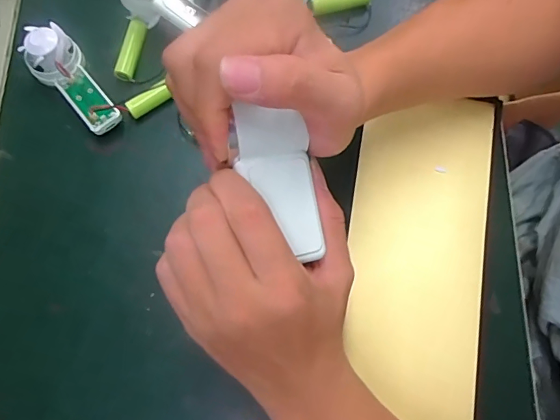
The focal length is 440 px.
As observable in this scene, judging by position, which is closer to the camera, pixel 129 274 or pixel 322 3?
pixel 129 274

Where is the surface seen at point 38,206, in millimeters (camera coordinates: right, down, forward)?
(-177, -3, 322)

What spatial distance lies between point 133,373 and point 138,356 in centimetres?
1.1

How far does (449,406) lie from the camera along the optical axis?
0.306 m

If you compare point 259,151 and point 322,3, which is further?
point 322,3

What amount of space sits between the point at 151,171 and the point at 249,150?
5.72 inches

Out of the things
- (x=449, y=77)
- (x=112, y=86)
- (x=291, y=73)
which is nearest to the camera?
(x=291, y=73)

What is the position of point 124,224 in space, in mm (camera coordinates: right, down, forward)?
(-116, 11, 327)

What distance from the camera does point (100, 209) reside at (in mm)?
328

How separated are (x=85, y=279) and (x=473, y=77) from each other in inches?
12.04

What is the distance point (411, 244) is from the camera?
0.337m

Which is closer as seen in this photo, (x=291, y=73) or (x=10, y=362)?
(x=291, y=73)

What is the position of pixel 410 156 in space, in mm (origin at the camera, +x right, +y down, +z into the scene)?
(102, -42, 343)

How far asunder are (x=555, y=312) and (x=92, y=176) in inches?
14.39

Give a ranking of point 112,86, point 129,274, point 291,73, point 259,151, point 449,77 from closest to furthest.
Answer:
1. point 291,73
2. point 259,151
3. point 449,77
4. point 129,274
5. point 112,86

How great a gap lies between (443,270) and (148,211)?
0.747ft

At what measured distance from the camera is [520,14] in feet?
0.936

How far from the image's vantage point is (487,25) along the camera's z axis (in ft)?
0.928

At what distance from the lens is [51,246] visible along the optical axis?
0.317m

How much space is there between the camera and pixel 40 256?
12.37 inches

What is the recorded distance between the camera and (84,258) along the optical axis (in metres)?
0.319

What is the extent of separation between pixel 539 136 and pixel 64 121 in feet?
1.487

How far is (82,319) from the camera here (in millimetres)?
308
